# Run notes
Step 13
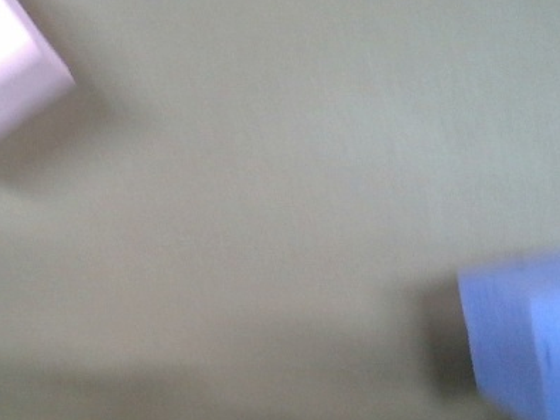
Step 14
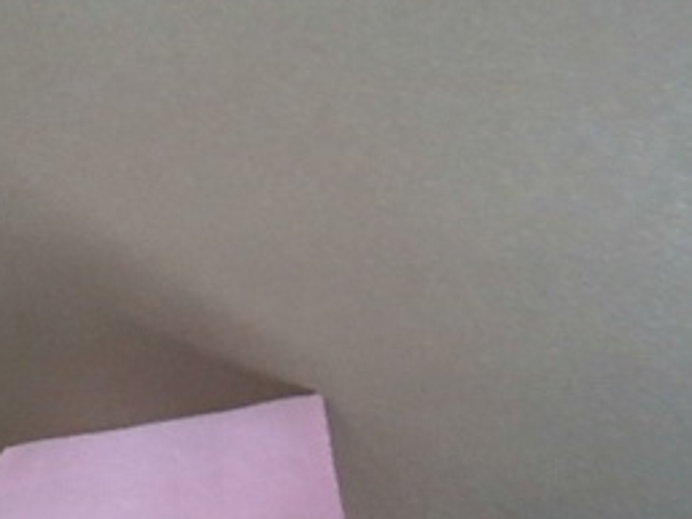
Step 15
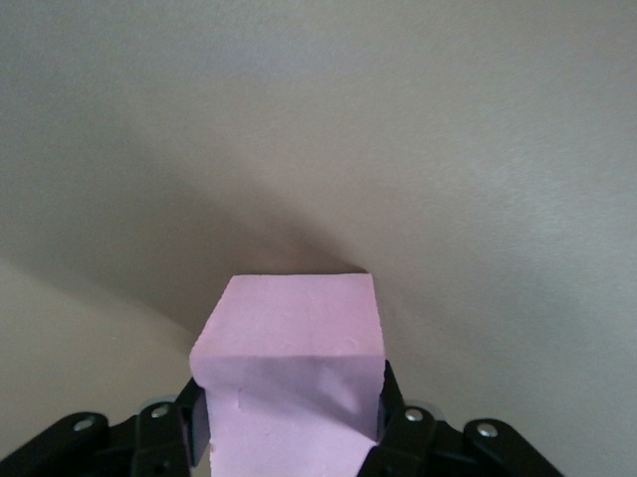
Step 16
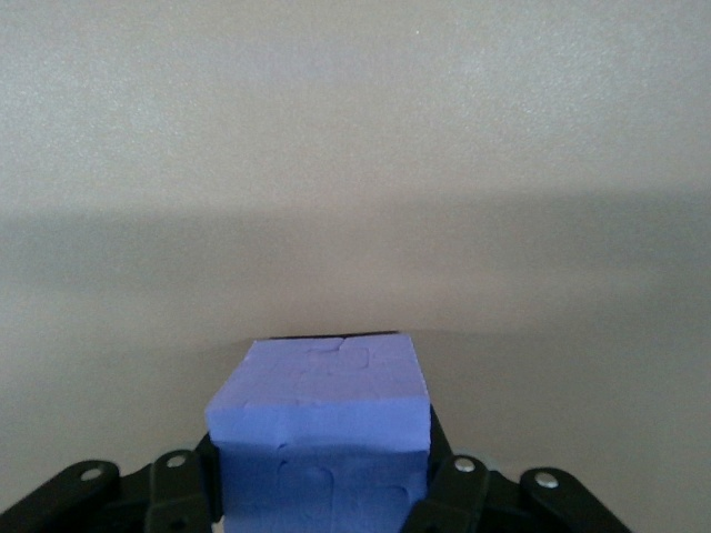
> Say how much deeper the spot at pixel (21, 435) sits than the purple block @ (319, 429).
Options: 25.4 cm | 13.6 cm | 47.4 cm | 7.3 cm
7.3 cm
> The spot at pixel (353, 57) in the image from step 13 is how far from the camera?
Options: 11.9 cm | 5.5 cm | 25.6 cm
25.6 cm
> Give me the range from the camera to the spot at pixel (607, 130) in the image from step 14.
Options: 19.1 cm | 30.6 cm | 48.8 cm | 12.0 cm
19.1 cm
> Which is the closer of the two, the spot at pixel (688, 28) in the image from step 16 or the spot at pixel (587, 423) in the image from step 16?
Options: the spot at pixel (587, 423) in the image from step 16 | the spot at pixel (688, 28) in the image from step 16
the spot at pixel (688, 28) in the image from step 16
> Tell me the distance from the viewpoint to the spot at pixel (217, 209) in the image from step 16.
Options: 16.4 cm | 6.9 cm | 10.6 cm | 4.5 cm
16.4 cm
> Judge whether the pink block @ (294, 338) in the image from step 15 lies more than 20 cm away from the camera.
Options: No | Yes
No
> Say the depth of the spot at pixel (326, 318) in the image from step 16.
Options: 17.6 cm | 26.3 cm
17.6 cm
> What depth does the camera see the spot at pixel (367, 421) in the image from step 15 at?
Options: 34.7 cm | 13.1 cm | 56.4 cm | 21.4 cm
13.1 cm
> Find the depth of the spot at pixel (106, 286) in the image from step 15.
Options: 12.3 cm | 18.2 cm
18.2 cm
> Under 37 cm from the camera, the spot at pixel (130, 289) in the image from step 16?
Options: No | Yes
Yes
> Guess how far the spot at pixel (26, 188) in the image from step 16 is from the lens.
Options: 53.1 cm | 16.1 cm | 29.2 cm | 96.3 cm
16.1 cm
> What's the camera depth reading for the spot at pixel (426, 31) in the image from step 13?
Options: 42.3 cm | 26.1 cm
26.1 cm
